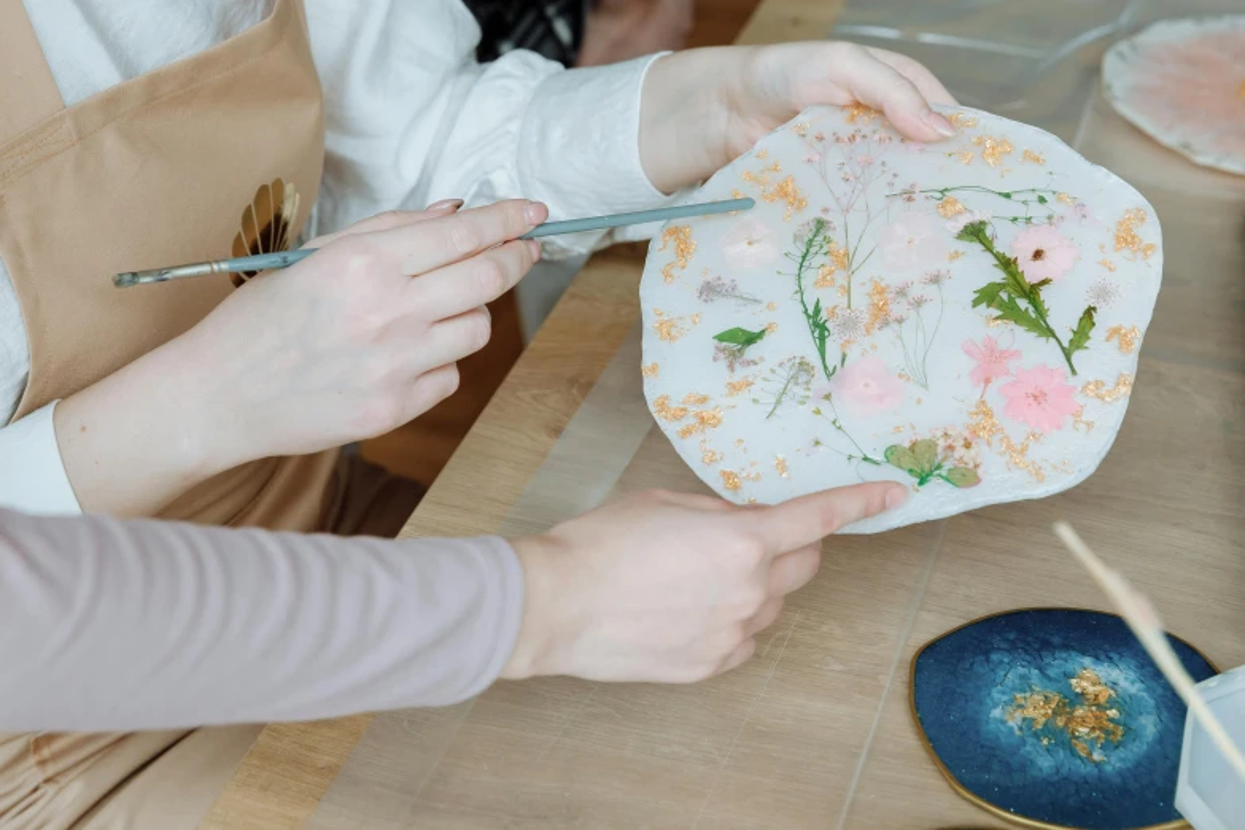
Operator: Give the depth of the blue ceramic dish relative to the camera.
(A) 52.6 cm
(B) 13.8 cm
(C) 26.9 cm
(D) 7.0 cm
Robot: A
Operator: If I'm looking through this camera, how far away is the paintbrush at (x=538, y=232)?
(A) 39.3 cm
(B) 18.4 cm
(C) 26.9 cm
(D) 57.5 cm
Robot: D
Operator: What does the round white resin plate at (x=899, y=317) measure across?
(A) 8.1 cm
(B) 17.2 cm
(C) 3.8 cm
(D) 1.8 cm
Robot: B
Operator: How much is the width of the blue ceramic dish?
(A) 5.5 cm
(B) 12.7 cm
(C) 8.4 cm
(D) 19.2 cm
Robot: C
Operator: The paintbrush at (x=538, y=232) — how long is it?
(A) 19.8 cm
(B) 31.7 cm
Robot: A
